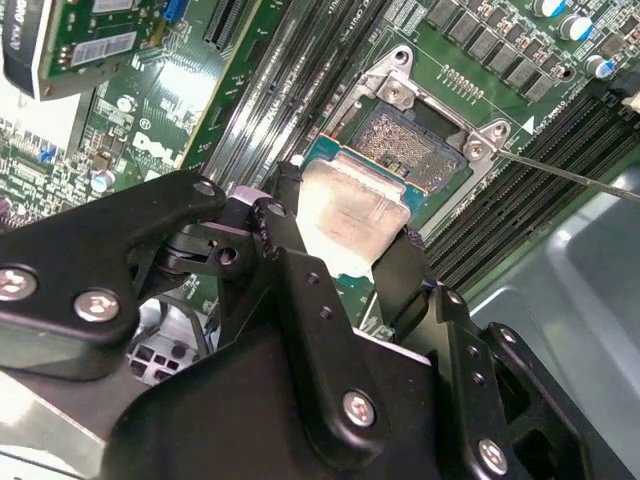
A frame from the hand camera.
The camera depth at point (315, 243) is 15.2 cm.
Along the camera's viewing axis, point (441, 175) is 18.8 cm out.
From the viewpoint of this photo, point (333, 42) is 16.0 cm away.
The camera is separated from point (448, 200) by 19.8 cm.
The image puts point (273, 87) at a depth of 17.1 cm.
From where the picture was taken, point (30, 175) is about 20.6 cm away.
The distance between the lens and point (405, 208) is 14.3 cm.
